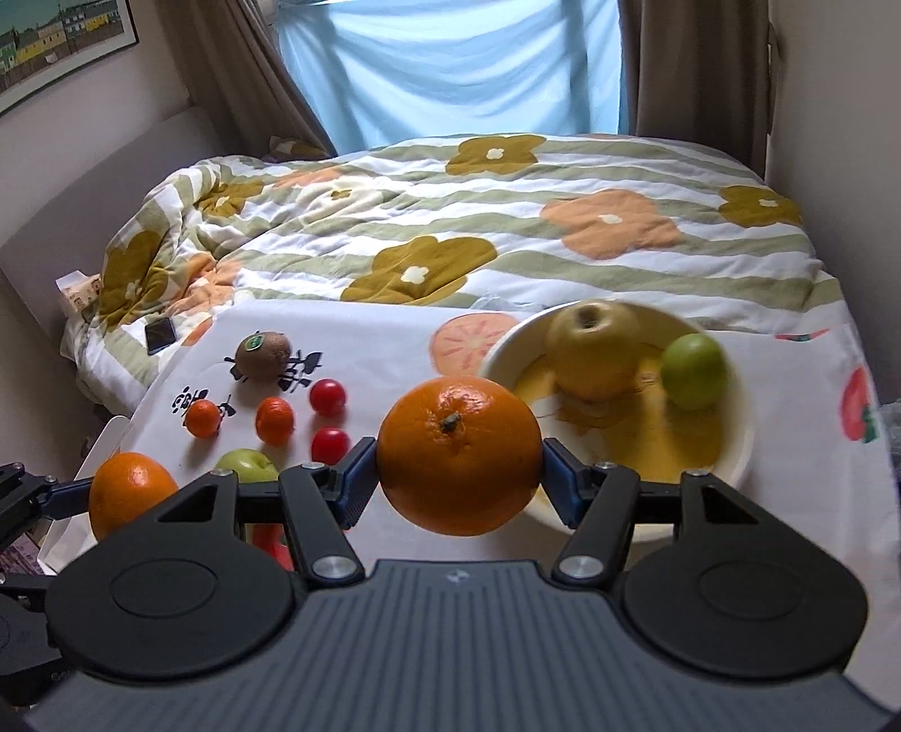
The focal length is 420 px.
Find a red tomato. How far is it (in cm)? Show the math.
Position in the image: (326, 394)
Opposite edges: (327, 378), (327, 416)
Span in pixels = 416 - 378 = 38 px
Real span ~ 3.2 cm
Depth = focal length * real span / span in pixels = 420 * 3.2 / 38 = 35.4 cm
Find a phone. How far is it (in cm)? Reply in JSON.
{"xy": [161, 331], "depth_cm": 83.5}
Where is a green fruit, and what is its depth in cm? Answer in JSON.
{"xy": [692, 364], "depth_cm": 25.4}
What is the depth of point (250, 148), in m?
1.576
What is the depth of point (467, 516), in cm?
11.6
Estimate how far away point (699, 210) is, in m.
0.789
